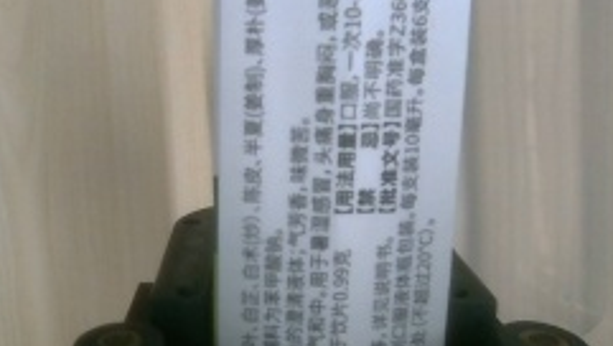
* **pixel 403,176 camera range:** 6.9 centimetres
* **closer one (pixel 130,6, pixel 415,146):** pixel 415,146
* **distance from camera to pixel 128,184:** 28.6 centimetres
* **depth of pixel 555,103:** 34.0 centimetres
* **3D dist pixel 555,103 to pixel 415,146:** 30.2 centimetres
